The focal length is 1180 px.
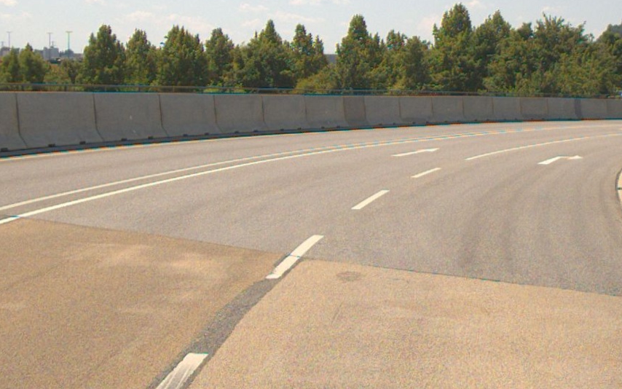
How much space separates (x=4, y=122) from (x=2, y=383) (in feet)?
59.4

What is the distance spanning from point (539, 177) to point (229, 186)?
23.8 ft

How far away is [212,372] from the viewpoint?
262 inches

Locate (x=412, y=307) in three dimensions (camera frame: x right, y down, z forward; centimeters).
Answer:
(75, 79, 876)

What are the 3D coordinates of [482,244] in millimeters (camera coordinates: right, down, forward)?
(1856, 517, 12727)

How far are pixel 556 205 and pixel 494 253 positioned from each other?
18.8 ft

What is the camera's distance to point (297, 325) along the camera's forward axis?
803 cm

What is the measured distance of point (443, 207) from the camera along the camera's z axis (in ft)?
53.7

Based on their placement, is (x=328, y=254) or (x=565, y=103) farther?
(x=565, y=103)

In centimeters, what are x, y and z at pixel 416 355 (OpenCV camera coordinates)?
(65, 94, 724)

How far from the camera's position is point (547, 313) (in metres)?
8.63

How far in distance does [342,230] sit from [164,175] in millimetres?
7193

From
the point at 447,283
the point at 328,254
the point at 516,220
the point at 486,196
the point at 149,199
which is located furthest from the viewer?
the point at 486,196

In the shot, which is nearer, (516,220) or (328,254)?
(328,254)

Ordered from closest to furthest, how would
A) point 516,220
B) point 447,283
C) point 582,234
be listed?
point 447,283, point 582,234, point 516,220

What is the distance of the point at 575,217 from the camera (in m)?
15.5

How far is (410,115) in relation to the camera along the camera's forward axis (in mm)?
49983

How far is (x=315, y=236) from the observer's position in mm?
12814

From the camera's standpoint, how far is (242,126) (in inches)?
1412

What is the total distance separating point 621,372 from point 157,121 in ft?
81.7

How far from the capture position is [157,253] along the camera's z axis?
37.2 feet

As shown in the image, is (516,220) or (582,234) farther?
(516,220)

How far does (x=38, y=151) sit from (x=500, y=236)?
45.5 ft
